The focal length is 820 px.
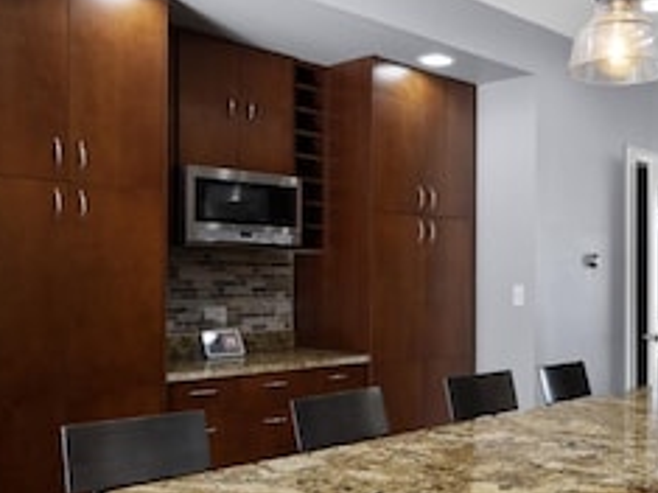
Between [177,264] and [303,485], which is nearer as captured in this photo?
[303,485]

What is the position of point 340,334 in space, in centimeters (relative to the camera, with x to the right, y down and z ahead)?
(8, 48, 451)

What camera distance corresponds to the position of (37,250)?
3254mm

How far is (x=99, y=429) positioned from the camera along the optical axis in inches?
75.5

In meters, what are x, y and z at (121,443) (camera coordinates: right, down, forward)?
(-0.44, 0.44, 1.94)

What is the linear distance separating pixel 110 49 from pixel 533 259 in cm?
234

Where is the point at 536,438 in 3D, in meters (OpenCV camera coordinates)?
(0.54, 0.50, 2.05)

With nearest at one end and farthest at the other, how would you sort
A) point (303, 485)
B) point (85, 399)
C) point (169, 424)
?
point (303, 485) < point (169, 424) < point (85, 399)

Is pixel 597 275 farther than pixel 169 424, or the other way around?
pixel 597 275

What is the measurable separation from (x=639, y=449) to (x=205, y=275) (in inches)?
116

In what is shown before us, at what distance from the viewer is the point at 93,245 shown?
3.38 m

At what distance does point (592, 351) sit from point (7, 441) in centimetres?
315

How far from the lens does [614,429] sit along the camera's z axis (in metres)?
2.12

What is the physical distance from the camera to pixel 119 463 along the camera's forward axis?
6.30 ft

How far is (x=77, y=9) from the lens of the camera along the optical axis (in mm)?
3420

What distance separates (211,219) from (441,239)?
130 cm

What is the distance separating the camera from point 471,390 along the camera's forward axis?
282cm

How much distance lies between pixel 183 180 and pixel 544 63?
6.75ft

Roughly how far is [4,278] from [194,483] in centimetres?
172

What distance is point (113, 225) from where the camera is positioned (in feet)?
11.3

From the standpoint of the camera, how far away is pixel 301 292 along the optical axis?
481 cm

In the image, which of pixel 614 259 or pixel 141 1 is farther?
pixel 614 259

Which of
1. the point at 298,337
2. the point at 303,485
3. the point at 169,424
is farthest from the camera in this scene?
the point at 298,337
